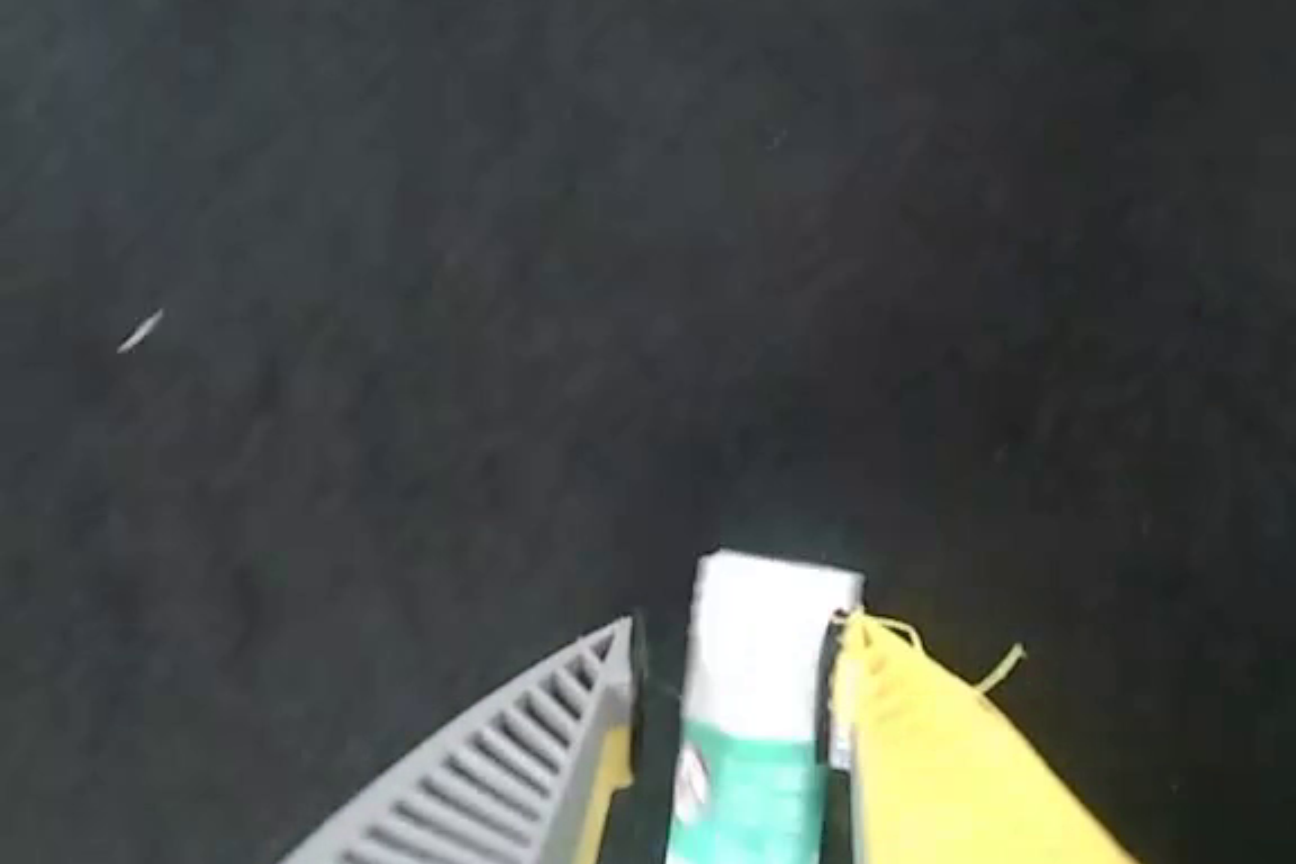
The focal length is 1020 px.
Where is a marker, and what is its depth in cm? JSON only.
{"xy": [748, 826], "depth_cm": 12.7}
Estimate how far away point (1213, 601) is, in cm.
16.1
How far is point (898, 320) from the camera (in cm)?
15.7
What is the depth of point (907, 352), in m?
0.158
